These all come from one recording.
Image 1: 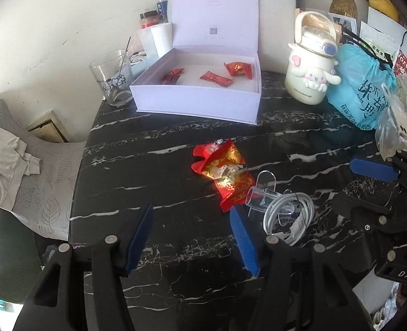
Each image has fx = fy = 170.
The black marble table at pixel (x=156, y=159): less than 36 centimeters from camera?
Yes
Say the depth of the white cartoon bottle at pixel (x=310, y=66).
21.5 centimeters
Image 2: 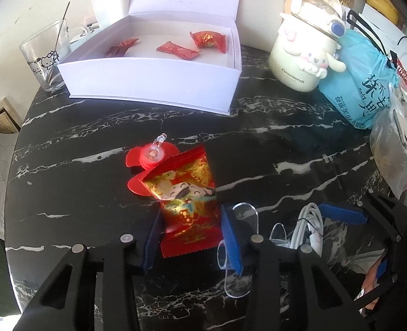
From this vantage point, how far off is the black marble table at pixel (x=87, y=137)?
14.7 centimeters
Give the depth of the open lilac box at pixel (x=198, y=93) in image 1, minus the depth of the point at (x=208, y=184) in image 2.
12.9 centimeters
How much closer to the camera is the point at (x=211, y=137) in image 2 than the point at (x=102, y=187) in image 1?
4.3 centimeters
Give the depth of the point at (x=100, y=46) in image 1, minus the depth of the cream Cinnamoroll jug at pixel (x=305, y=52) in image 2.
27.4 centimeters
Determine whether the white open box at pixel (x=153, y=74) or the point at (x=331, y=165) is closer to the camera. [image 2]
The white open box at pixel (x=153, y=74)
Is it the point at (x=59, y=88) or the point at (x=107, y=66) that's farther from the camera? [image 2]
The point at (x=59, y=88)
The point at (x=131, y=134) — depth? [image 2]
15.6 centimeters
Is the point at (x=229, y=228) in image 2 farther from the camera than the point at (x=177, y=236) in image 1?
No
